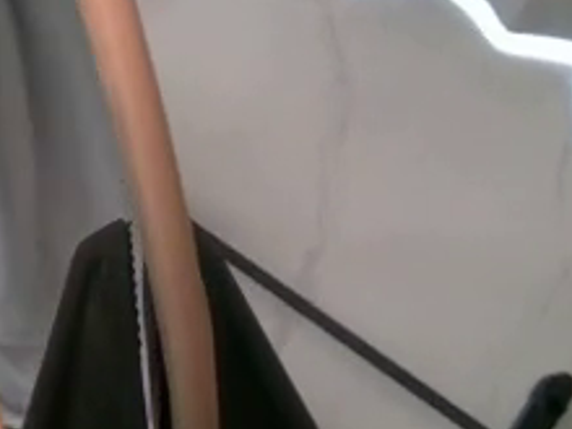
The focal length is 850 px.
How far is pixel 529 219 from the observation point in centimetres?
129.0

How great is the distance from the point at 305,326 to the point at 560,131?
50.3 cm

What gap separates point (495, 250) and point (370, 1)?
448 mm

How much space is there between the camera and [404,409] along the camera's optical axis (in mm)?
1121

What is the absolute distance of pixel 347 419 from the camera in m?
1.102

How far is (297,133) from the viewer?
1.282 meters

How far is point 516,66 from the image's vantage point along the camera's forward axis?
1.405 m

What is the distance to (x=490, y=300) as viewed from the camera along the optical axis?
122.0 centimetres

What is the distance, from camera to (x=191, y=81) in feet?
4.224

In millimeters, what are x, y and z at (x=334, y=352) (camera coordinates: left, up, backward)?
(-58, -181, -1136)

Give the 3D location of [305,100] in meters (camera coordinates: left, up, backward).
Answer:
(-0.022, 0.171, -1.310)

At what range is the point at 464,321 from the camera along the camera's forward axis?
119.8 centimetres

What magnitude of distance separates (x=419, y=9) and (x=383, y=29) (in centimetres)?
7.2

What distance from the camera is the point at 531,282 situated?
1.245 m

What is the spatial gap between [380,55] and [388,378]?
0.512 metres

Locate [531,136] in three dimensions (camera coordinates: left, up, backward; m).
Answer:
(-0.344, 0.111, -1.355)
